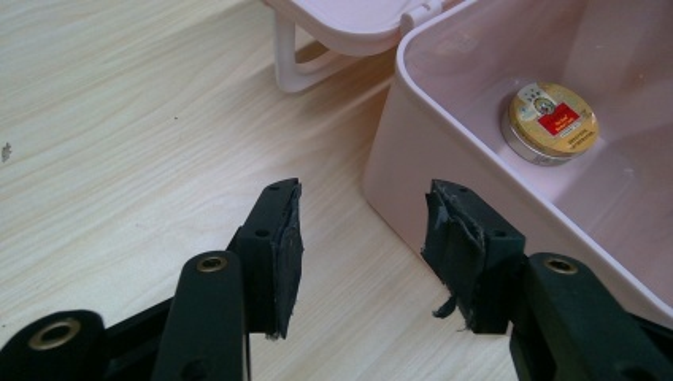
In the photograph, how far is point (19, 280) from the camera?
0.21 metres

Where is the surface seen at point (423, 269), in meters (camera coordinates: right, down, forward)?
(0.060, 0.054, 0.239)

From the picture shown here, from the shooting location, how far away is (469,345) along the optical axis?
0.22 metres

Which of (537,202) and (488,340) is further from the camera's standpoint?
(488,340)

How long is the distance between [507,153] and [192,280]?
281 millimetres

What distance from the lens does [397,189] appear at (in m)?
0.20

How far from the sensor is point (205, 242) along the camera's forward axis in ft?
0.76

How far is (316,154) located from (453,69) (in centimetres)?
11.4

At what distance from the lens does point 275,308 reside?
0.252 feet

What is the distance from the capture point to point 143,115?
0.27 m

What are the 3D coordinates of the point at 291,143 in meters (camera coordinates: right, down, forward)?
(-0.035, -0.037, 0.272)

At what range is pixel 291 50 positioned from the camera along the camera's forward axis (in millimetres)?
230

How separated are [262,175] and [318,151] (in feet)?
0.15

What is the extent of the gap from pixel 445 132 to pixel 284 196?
80 millimetres

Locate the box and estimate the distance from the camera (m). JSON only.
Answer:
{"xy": [413, 159], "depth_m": 0.173}

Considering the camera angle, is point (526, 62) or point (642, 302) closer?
point (642, 302)

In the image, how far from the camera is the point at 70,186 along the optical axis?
240 millimetres

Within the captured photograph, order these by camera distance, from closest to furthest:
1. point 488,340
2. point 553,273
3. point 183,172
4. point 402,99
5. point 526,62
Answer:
point 553,273
point 402,99
point 488,340
point 183,172
point 526,62
